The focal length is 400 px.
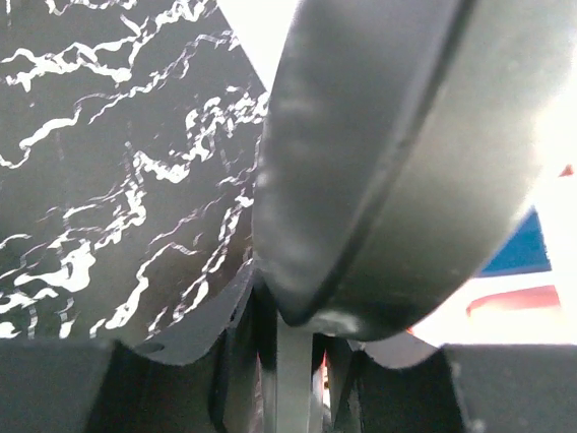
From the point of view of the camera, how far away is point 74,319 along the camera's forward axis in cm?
29.1

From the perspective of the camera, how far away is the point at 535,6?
39 mm

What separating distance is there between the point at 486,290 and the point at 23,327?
52.1 centimetres

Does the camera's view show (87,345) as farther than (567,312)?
No

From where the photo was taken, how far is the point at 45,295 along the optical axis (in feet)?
0.913

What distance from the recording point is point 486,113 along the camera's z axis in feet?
0.143

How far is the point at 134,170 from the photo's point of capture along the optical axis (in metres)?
0.369

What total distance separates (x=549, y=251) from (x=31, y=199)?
1.641 feet

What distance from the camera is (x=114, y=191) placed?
0.345m

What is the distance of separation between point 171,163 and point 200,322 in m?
0.348

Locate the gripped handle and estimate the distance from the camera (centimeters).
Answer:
[293,377], 9.8 centimeters

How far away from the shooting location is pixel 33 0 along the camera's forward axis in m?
0.325

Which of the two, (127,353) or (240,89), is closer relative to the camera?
(127,353)

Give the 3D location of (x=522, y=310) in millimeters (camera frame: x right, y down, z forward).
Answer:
(295, 118, 486)

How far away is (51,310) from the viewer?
0.917 ft

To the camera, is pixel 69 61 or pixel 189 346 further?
pixel 69 61

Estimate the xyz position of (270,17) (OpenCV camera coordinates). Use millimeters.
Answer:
(-24, -274, 549)

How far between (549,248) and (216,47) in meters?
0.474
